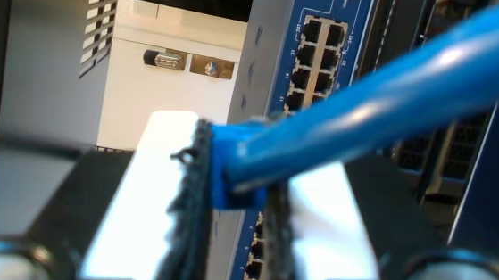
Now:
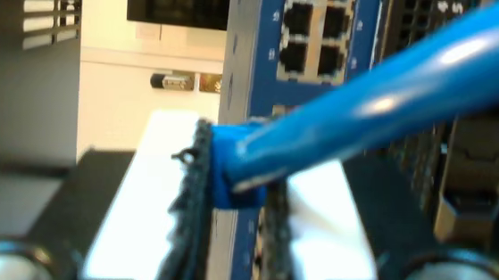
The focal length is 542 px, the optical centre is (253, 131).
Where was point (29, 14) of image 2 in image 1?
[85, 51]
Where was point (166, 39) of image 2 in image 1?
[162, 18]
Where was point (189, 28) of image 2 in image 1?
[185, 11]
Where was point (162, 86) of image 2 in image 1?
[154, 63]
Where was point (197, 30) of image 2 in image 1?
[193, 13]
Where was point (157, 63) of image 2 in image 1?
[151, 41]
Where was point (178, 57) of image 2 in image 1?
[173, 37]
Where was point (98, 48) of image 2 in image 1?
hidden
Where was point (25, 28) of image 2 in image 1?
[81, 63]
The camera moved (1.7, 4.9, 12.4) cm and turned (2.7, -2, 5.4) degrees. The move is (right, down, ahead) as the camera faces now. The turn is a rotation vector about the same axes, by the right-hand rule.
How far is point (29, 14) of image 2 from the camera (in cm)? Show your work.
Match in image 1: (85, 51)
Lens distortion: small
Without the rotation = (85, 51) rotated by (-2.7, 2, -5.4) degrees = (101, 93)
Disparity in y = 93 - 14 = 79 px
Pixels from centre = 93 - 131 = -38 px
Depth = (focal length * move down - pixels from centre * move ahead) / disparity = (542 * 4.9 - (-38) * 12.4) / 79 = (2655.8 - (-471.2)) / 79 = 3127 / 79 = 39.6 cm
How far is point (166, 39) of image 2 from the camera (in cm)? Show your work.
Match in image 1: (162, 18)
Lens distortion: small
Without the rotation = (162, 18) rotated by (-2.7, 2, -5.4) degrees = (173, 53)
Disparity in y = 53 - 39 = 14 px
Pixels from centre = 53 - 131 = -78 px
Depth = (focal length * move down - pixels from centre * move ahead) / disparity = (542 * 4.9 - (-78) * 12.4) / 14 = (2655.8 - (-967.2)) / 14 = 3623 / 14 = 258.8 cm
